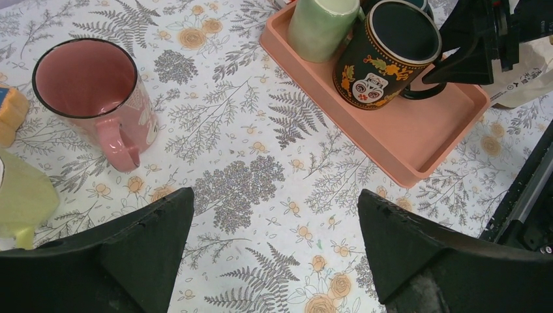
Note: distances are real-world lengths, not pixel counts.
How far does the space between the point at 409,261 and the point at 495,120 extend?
1.813 feet

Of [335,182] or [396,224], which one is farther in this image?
[335,182]

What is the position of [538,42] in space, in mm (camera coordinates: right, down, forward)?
(392, -175, 417)

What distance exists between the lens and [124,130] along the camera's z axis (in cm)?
28.8

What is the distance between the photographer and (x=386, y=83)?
1.201ft

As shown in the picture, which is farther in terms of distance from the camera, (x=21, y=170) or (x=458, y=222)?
(x=458, y=222)

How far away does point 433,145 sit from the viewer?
17.27 inches

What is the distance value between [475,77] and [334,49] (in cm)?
19.0

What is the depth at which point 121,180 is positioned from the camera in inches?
13.57

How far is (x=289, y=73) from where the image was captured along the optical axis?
441 millimetres

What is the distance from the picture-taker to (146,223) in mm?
97

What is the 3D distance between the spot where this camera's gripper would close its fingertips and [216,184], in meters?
0.23

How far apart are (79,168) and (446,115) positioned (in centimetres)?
54.3

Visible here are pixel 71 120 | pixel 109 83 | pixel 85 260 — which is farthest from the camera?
pixel 109 83

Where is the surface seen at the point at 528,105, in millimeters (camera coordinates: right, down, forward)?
(482, -104, 533)

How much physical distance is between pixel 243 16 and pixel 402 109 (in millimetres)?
302

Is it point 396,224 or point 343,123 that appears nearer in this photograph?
point 396,224

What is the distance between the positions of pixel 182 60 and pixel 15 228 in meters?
0.28

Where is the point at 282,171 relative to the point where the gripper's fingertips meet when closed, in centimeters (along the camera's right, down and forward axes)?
(0.8, -0.3, 24.1)

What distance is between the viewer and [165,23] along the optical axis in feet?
1.41

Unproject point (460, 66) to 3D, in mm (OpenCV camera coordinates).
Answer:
(221, -113, 337)

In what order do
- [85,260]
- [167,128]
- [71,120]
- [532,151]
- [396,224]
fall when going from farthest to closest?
1. [532,151]
2. [167,128]
3. [71,120]
4. [396,224]
5. [85,260]

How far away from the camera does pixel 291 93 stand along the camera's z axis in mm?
435

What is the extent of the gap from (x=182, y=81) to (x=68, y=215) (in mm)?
222

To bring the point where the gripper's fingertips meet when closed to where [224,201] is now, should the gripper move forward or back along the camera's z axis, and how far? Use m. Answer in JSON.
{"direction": "forward", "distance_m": 0.212}

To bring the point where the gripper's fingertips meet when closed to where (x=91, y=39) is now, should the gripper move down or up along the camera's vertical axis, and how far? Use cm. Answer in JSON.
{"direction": "up", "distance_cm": 13.5}

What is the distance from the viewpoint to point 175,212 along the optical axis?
123 millimetres
